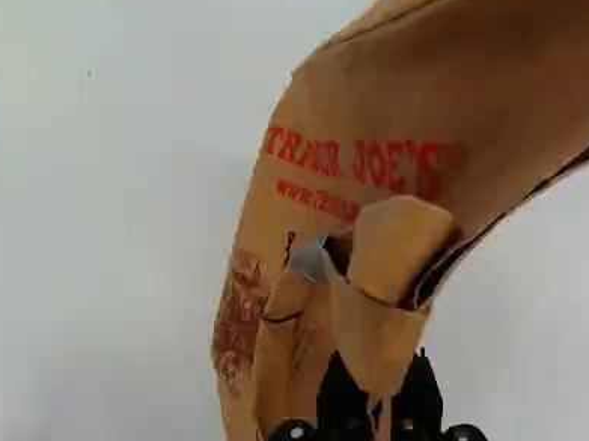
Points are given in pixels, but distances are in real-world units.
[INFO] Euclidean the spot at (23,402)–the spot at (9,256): 196mm.
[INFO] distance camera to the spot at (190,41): 569mm.
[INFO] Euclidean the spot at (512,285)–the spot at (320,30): 499mm.
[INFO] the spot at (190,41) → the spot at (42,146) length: 231mm.
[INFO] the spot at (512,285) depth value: 551mm.
